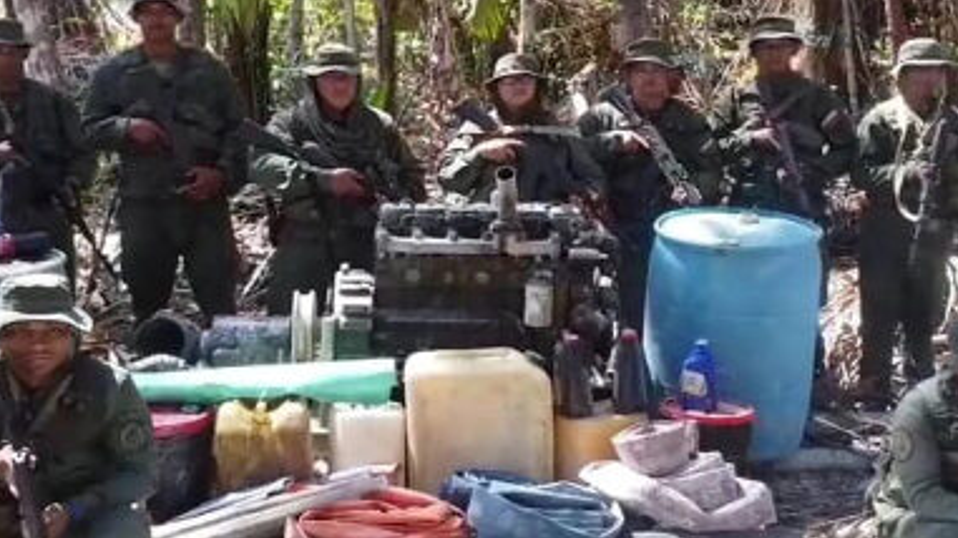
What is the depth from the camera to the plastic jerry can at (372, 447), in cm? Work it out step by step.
Edge pixels: (393, 402), (393, 481)
Actual size across the line of sight ≈ 28.2 cm
Size in pixels = 481 - 402 = 79 px
Focal length ≈ 1490 px
Depth = focal length * actual size / size in pixels = 1490 * 28.2 / 79 = 531.9 cm
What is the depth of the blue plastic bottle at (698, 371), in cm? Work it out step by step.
Edge pixels: (699, 338), (699, 411)
Actual size across the line of sight ≈ 27.8 cm
Size in pixels = 411 - 338 = 73 px
Depth = focal length * actual size / size in pixels = 1490 * 27.8 / 73 = 567.4 cm
